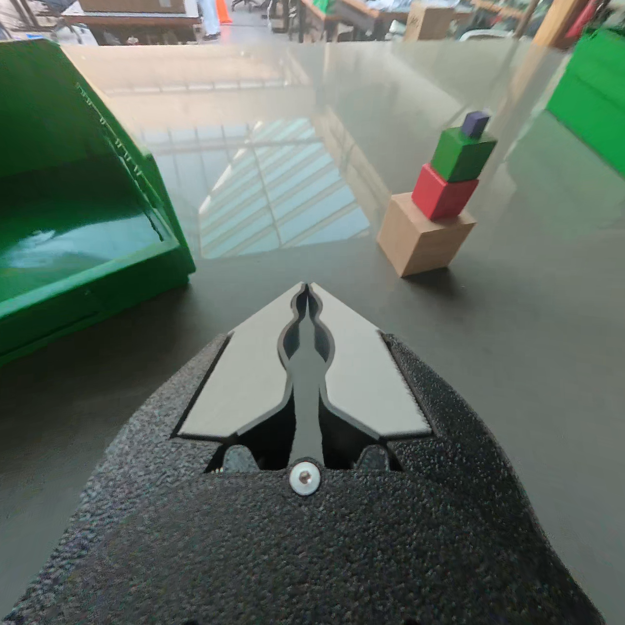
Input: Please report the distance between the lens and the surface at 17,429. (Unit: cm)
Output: About 15.9 cm.
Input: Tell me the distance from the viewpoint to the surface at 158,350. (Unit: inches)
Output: About 7.5 in.
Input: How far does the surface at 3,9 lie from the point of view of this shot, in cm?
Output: About 356.0 cm.
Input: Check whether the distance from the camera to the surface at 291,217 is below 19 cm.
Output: No.
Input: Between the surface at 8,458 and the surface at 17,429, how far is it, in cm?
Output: About 1.6 cm.
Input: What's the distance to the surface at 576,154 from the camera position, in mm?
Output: About 385 mm.
